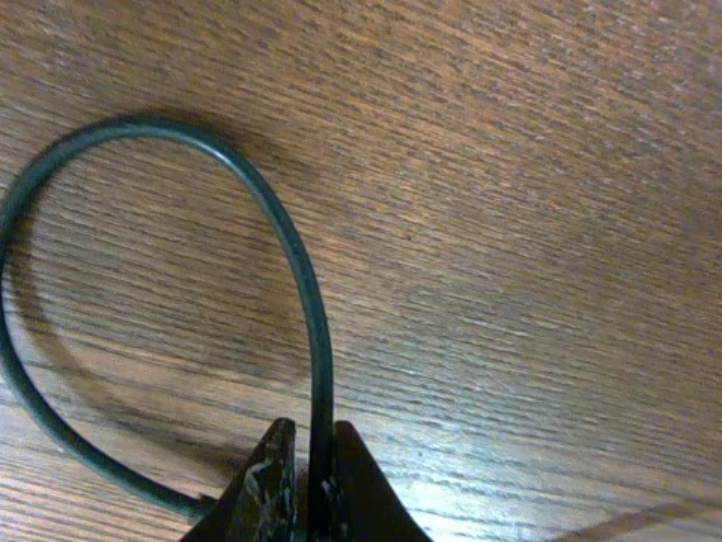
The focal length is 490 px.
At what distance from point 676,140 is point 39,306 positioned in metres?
0.140

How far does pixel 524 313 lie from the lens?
11.3 cm

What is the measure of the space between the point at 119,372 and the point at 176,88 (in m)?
0.061

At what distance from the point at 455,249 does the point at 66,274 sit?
0.082m

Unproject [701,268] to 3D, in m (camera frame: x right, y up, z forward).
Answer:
(0.077, 0.000, 0.117)

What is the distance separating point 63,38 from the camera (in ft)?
0.285

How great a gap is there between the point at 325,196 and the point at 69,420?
76mm

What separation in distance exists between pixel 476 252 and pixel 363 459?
5.3cm

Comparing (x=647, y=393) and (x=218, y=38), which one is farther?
(x=647, y=393)

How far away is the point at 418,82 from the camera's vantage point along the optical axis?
0.099m

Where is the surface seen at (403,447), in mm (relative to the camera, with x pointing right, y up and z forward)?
(10, -42, 117)

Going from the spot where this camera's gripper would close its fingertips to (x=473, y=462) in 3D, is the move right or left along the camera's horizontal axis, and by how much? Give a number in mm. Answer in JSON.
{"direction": "right", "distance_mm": 36}

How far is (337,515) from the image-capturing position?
0.075 m

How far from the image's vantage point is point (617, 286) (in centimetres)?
11.5

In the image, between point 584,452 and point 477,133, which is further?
point 584,452

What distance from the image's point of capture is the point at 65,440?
0.102m

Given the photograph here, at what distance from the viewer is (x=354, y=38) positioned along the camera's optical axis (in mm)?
95

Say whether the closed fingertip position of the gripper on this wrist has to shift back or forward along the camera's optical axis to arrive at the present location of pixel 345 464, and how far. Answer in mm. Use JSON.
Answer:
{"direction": "back", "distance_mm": 20}

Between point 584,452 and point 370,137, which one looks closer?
point 370,137

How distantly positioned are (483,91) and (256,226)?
5.4cm

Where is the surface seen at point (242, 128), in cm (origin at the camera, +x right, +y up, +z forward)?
(-2.4, 2.8, 9.5)

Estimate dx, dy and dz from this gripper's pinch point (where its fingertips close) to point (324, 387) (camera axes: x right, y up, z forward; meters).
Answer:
(0.001, 0.011, 0.002)

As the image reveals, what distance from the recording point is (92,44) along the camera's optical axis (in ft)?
0.289

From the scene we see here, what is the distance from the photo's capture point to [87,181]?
3.67 inches

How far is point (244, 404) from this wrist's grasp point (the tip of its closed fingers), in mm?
23
